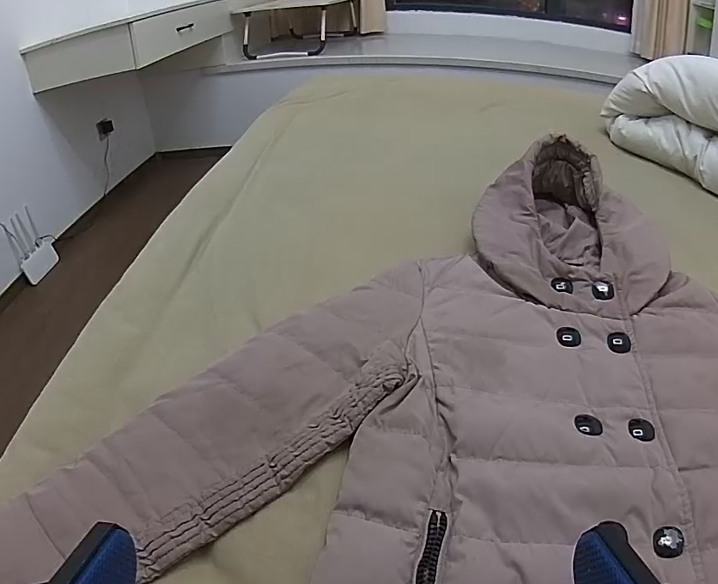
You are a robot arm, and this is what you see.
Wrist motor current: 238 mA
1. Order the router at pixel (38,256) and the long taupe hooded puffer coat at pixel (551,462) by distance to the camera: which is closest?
Looking at the router at pixel (38,256) and the long taupe hooded puffer coat at pixel (551,462), the camera sits closer to the long taupe hooded puffer coat.
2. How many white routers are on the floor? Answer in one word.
One
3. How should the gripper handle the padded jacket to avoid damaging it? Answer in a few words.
Grip the fabric gently, avoiding buttons.
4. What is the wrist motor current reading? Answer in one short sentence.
The wrist motor current is 238 mA.
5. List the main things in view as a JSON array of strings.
["jacket", "bed", "white bedding", "drawer", "router", "wall socket", "curtains", "window"]
